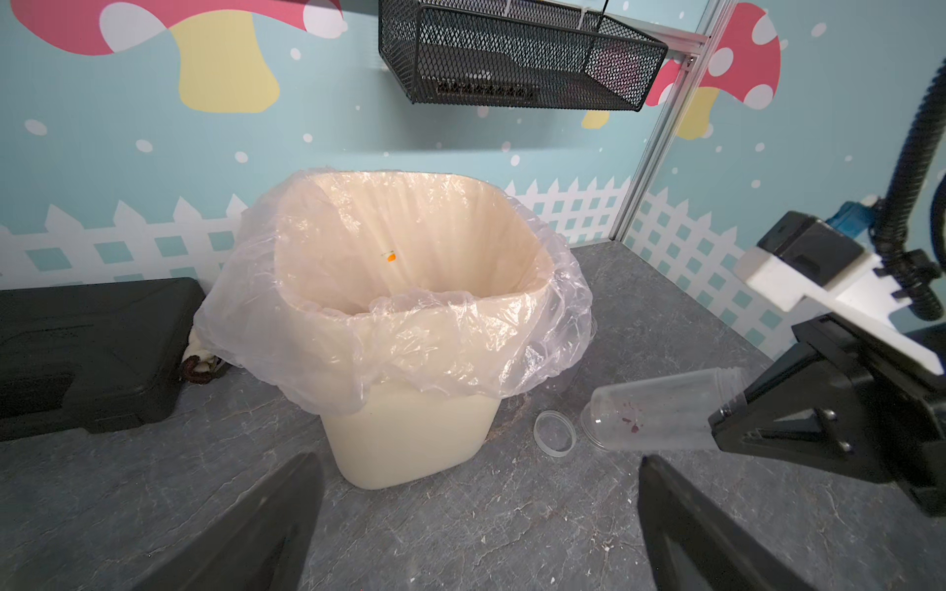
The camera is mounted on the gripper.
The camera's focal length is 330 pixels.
### Would the cream plastic waste bin at 409,440 remain out ahead of the end effector after it moves 6.1 cm forward? (yes/no)
Yes.

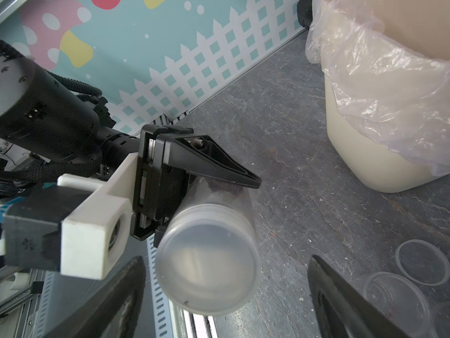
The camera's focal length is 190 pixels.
### Would the open jar at 396,295 remain out ahead of the end effector after it moves 4.3 cm forward? (yes/no)
Yes.

